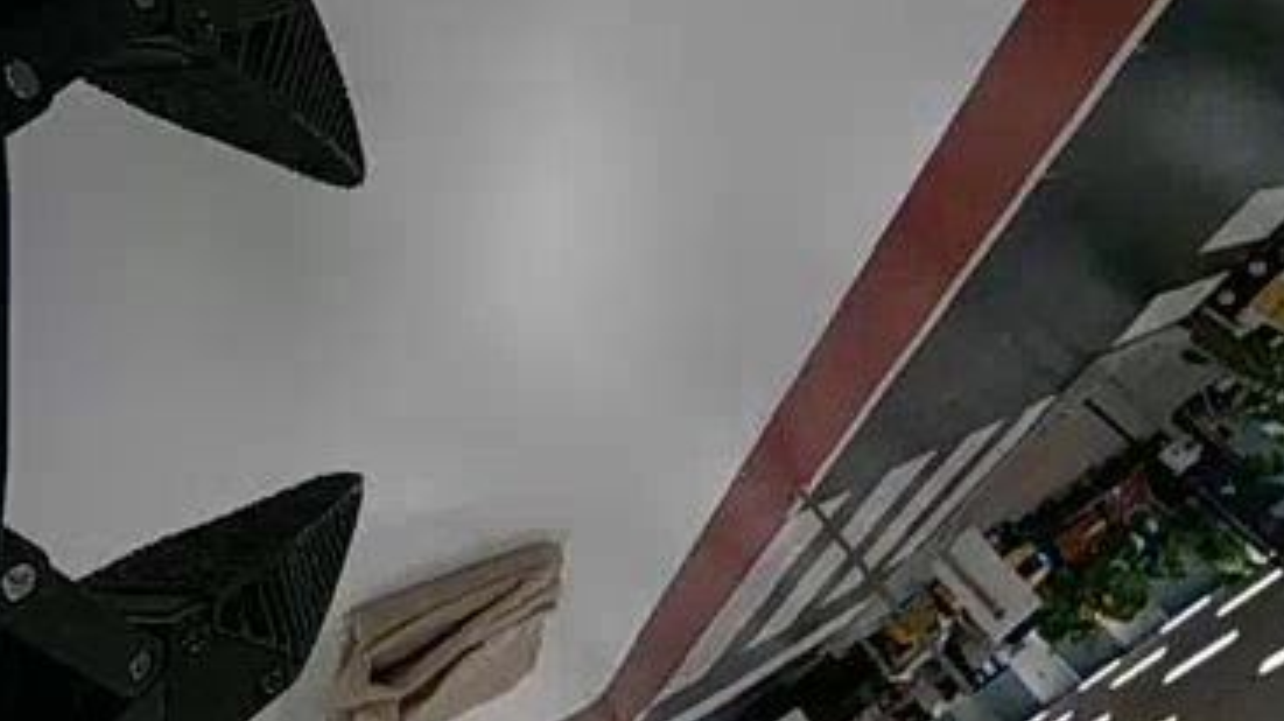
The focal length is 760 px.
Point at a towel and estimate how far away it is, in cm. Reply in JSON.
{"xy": [460, 631], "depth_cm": 55.4}
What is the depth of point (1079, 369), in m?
5.679
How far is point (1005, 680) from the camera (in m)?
8.633
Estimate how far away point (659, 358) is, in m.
0.529
